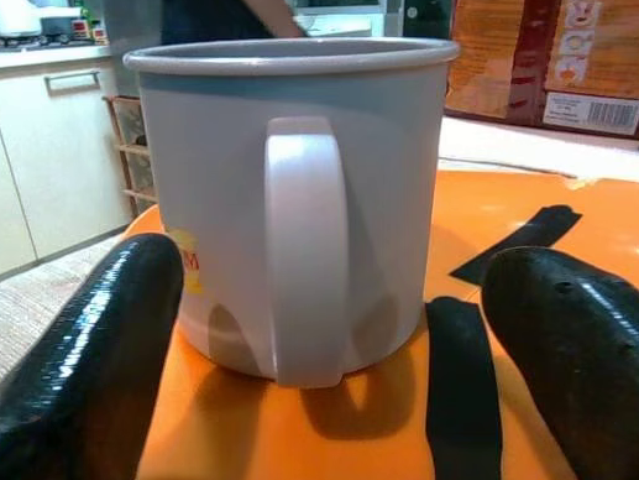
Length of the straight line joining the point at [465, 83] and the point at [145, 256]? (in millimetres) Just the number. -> 420
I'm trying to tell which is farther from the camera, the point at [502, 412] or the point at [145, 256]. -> point at [502, 412]
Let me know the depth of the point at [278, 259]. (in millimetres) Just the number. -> 80
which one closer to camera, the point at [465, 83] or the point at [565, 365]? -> point at [565, 365]
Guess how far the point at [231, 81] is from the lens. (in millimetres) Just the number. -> 100
